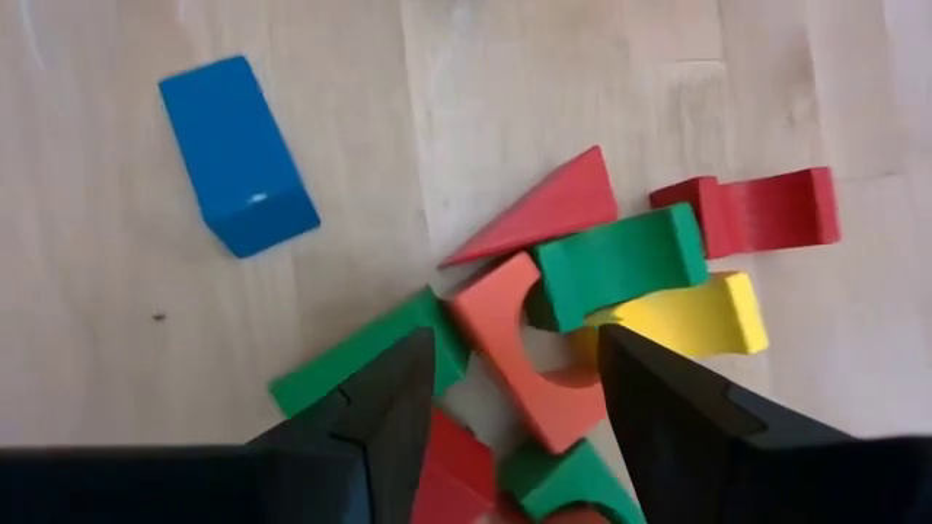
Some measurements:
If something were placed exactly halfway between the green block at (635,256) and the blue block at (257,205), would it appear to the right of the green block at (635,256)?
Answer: no
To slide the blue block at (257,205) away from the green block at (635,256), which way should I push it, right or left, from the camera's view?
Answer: left
